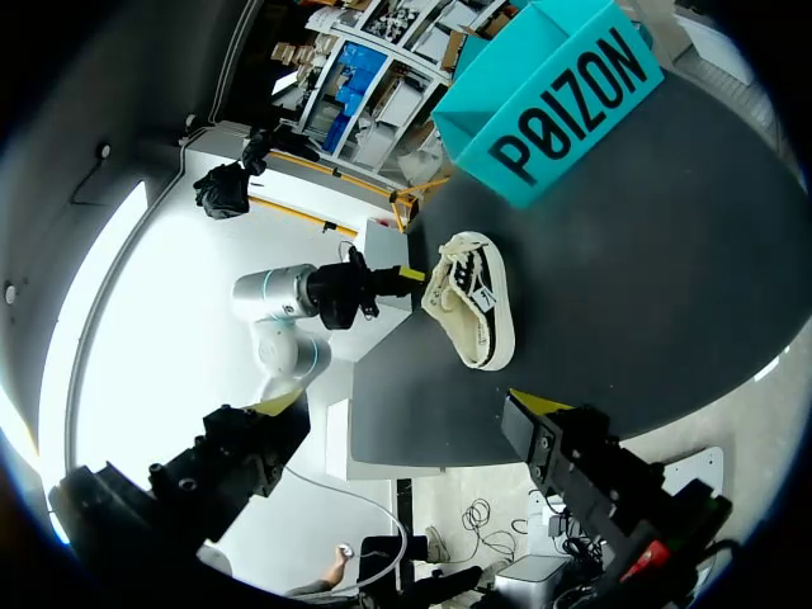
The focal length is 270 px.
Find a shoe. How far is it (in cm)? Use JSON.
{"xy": [466, 292], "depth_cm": 37.1}
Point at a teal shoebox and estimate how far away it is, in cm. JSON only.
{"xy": [542, 117], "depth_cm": 26.4}
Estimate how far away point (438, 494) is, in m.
1.352
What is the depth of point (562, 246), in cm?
32.7
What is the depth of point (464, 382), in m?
0.435
